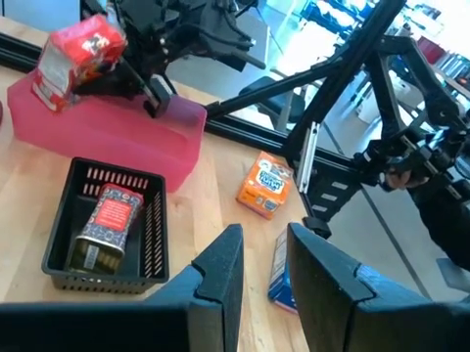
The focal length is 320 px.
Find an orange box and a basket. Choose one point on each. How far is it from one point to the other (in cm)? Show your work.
Orange box: pixel (264, 190), depth ≈ 51.6 cm
Basket: pixel (69, 225), depth ≈ 34.2 cm
Difference in the image plane ≈ 23.2 cm
Depth difference = 51.6 - 34.2 = 17.4 cm
Straight-line distance = sqrt(difference in the image plane^2 + depth difference^2) = sqrt(23.2^2 + 17.4^2) = 29.0 cm
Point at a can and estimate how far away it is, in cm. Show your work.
Position in the image: (97, 255)
Opposite edges: (86, 224), (126, 238)
Apparent size = sqrt((126 - 86)^2 + (238 - 224)^2) = 42 px
True size ≈ 3.9 cm
Depth = focal length * true size / apparent size = 320 * 3.9 / 42 = 29.7 cm
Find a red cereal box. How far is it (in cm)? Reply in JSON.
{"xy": [84, 48], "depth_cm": 32.1}
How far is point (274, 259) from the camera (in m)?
0.467
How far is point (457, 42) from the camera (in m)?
3.723
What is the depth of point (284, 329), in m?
0.391
